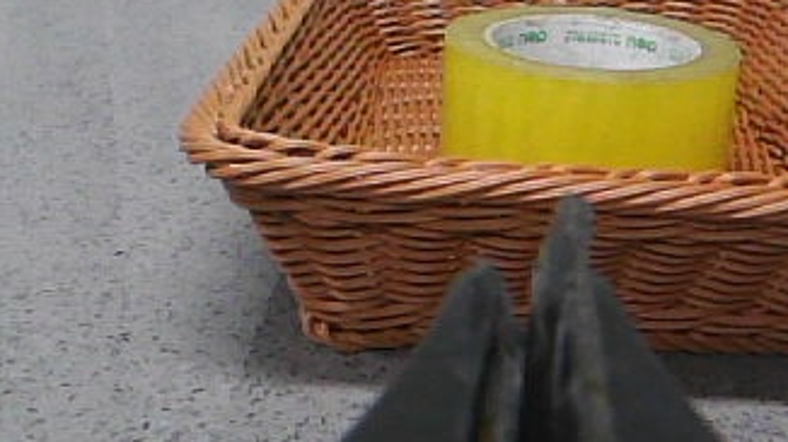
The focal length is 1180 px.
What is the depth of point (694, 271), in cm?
31.8
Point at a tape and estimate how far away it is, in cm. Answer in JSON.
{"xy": [547, 83], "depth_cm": 39.4}
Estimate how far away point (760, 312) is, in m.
0.333
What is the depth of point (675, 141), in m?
0.404
